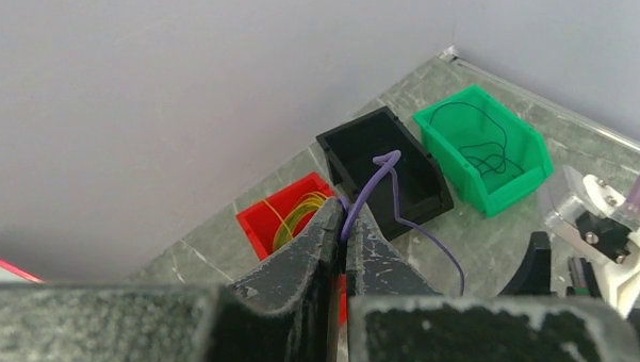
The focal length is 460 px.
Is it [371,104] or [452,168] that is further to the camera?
[371,104]

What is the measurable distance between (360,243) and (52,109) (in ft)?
1.619

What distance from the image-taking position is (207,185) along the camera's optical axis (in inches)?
26.90

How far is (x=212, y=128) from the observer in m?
0.637

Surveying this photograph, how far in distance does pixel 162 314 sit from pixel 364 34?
0.739 meters

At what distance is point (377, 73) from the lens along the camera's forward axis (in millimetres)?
797

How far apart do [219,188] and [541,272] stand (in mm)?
512

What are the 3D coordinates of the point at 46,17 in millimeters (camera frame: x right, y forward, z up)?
(-256, 449, 155)

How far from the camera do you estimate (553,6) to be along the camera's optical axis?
673 mm

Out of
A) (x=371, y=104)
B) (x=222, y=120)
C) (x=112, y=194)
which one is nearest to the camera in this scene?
(x=112, y=194)

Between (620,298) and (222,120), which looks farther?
(222,120)

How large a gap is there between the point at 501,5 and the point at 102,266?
0.735 m

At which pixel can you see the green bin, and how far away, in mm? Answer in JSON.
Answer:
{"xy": [487, 151], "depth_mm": 686}

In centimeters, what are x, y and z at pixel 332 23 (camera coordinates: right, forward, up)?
(2.0, 67.2, 23.3)

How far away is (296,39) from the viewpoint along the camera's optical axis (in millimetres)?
647

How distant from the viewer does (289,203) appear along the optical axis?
62.2 centimetres

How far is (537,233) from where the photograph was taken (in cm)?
29.0

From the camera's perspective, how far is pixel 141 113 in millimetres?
561
